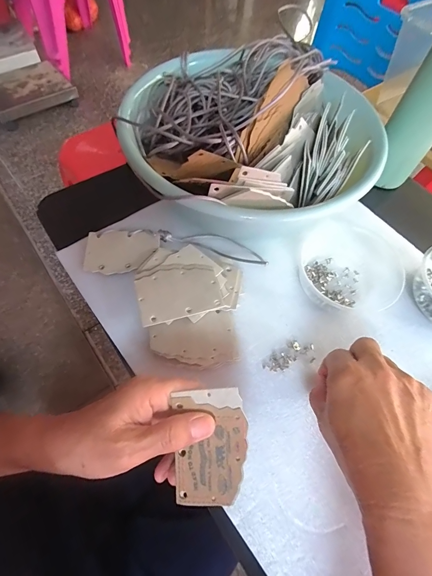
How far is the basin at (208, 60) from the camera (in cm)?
37.0
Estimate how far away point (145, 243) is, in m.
0.357
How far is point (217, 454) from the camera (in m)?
0.227
